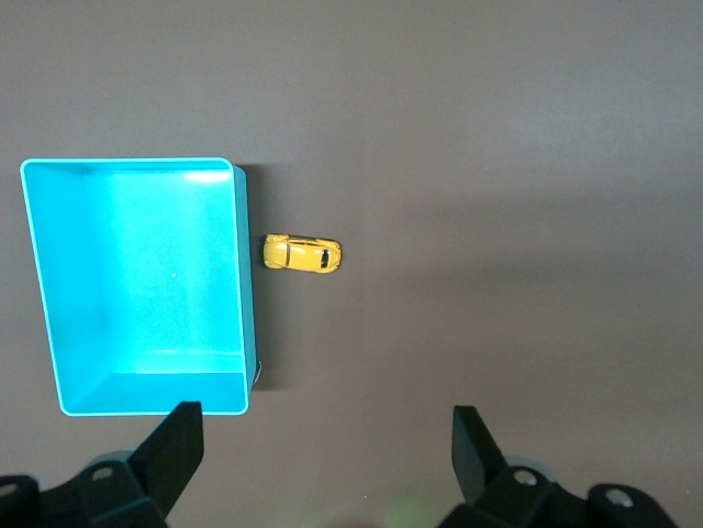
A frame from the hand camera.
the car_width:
0.04 m
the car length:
0.11 m
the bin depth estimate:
0.57 m
